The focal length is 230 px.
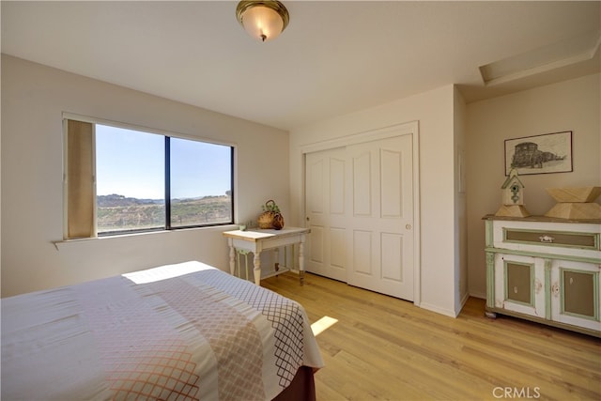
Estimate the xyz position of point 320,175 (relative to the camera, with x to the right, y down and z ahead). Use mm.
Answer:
(326, -409, 3736)

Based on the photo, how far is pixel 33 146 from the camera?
1.94 m

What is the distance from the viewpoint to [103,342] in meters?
0.96

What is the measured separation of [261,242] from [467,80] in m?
2.79

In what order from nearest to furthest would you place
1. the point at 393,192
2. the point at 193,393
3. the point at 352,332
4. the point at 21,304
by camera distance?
the point at 193,393 → the point at 21,304 → the point at 352,332 → the point at 393,192

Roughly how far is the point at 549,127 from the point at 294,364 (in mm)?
3418

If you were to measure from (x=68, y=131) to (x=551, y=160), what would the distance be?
15.8 feet

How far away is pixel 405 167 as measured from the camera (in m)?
2.82

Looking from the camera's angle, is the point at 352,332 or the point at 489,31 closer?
the point at 489,31

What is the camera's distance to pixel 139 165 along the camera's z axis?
2.56m

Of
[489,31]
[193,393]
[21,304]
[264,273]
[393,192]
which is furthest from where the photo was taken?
[264,273]

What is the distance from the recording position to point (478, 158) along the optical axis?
2.91 metres

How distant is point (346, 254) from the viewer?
339 centimetres

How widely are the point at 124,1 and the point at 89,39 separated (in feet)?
1.97

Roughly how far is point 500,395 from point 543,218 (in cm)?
166

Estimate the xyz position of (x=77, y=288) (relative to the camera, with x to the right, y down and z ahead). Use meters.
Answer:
(-1.44, 0.57, 1.50)

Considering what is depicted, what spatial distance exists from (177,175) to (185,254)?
982 millimetres

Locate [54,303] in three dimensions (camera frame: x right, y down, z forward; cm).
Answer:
(-137, 58, 129)

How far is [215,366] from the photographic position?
3.08 ft

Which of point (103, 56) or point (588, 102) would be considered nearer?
point (103, 56)

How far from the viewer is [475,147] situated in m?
2.93

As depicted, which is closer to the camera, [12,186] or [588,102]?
[12,186]

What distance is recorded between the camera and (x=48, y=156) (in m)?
2.00
